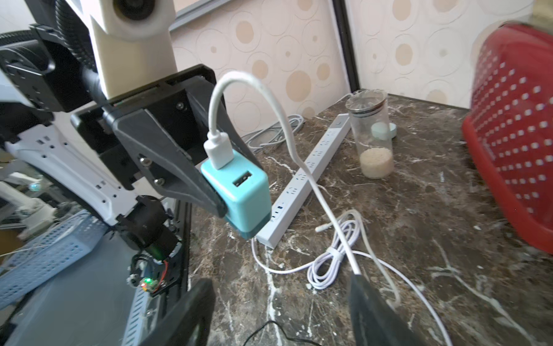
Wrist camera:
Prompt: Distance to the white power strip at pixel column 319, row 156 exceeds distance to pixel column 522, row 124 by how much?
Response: Looks like 287 millimetres.

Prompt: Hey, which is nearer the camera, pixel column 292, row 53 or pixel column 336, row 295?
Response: Looks like pixel column 336, row 295.

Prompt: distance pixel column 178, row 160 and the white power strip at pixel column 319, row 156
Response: About 425 millimetres apart.

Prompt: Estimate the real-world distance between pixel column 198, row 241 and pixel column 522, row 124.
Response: Close to 593 millimetres.

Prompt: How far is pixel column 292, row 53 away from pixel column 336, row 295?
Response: The distance is about 699 millimetres.

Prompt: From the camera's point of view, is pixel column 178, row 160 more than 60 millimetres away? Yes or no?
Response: yes

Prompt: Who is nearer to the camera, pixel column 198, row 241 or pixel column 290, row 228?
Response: I'd say pixel column 290, row 228.

